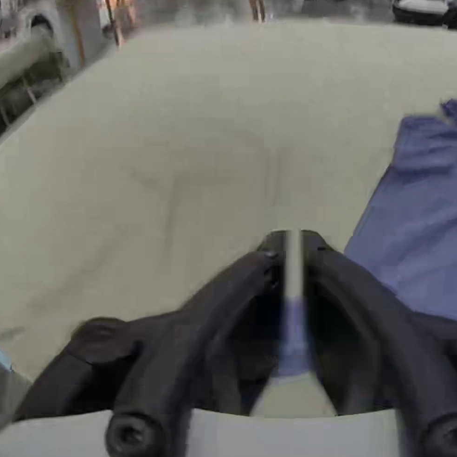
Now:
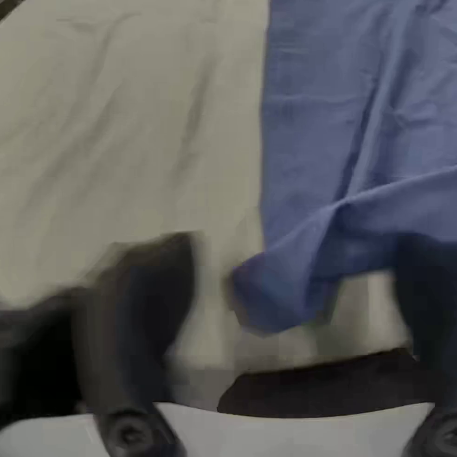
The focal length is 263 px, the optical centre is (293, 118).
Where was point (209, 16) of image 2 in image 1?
[281, 201]
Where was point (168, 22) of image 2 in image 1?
[240, 203]
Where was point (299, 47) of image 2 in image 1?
[371, 253]
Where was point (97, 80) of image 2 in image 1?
[180, 271]
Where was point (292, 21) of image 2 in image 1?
[362, 216]
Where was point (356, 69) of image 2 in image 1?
[418, 277]
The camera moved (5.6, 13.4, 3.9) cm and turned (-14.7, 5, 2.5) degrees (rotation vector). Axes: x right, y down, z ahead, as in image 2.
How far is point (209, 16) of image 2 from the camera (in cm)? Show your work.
In image 1: (281, 201)
Lens distortion: too large to triangulate
Depth by eye ≈ 27.0 cm
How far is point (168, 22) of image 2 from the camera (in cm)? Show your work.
In image 1: (240, 203)
Lens distortion: too large to triangulate
Depth by eye ≈ 26.3 cm
